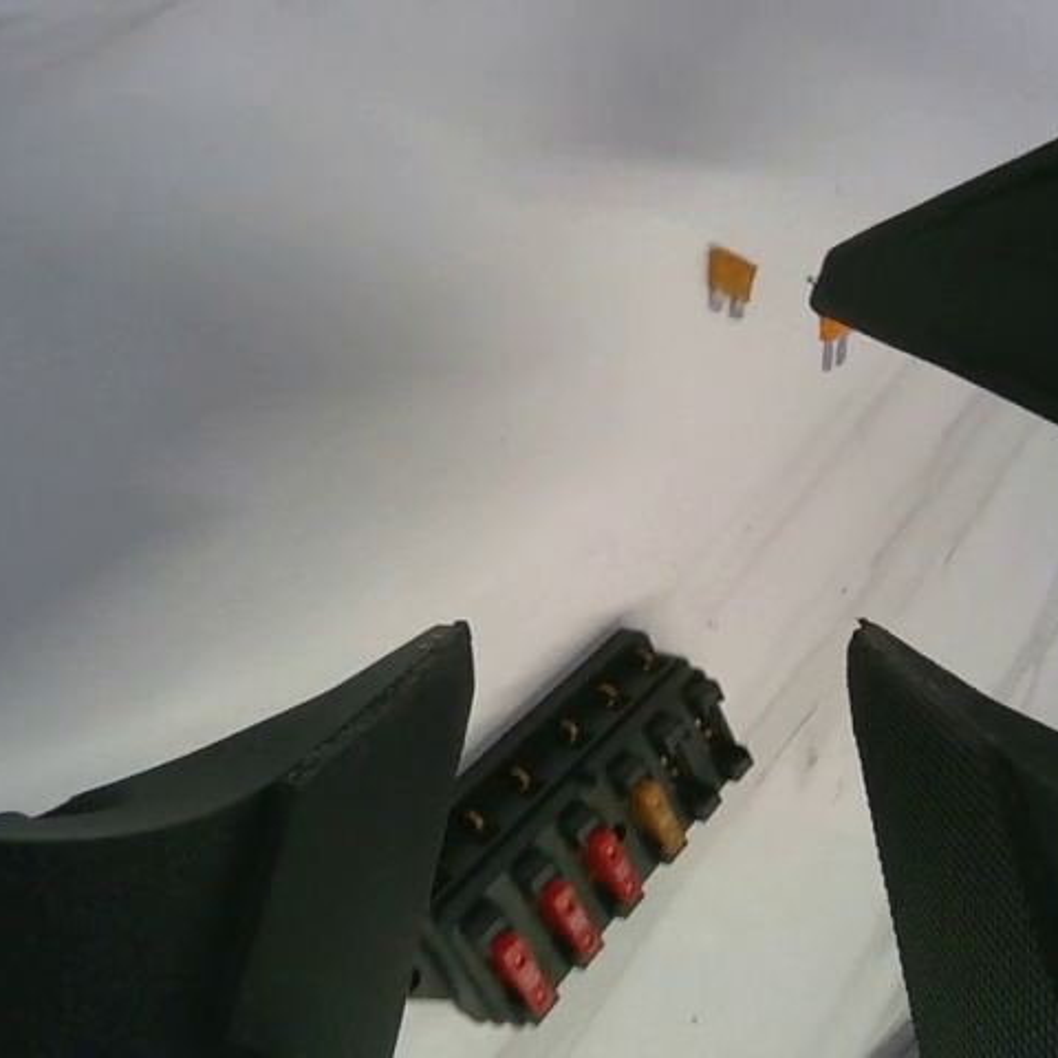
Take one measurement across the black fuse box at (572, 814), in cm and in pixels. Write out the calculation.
Real span ~ 9.9 cm
Edges: (431, 997), (688, 664)
Span in pixels = sqrt((688 - 431)**2 + (997 - 664)**2) = 421 px
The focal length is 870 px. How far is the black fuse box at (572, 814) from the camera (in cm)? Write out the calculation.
Distance = focal length * real span / span in pixels = 870 * 9.9 / 421 = 20.5 cm
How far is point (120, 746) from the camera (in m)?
0.161
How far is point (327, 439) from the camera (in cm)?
18.8
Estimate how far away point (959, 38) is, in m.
0.383
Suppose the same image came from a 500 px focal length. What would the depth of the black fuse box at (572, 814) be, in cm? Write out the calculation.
Distance = focal length * real span / span in pixels = 500 * 9.9 / 421 = 11.8 cm
